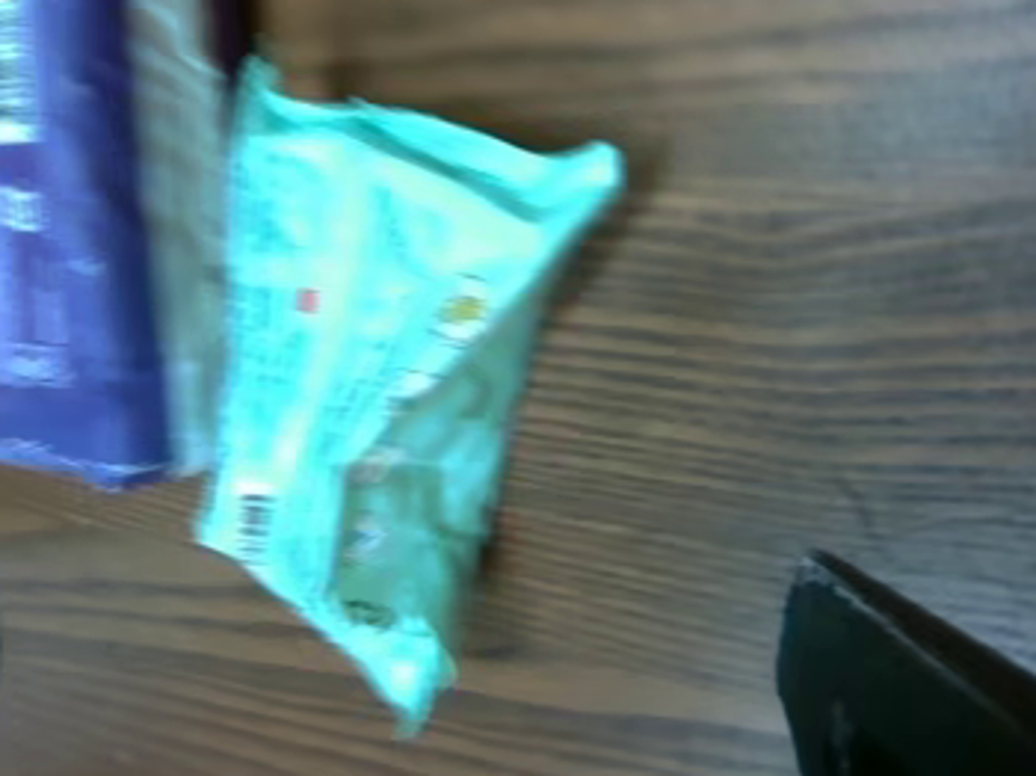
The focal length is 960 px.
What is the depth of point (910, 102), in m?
0.14
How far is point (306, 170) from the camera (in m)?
0.18
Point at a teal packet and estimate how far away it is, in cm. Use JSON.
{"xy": [407, 223], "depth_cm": 17.1}
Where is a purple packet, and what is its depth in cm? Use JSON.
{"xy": [31, 54], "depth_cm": 19.0}
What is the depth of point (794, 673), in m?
0.09
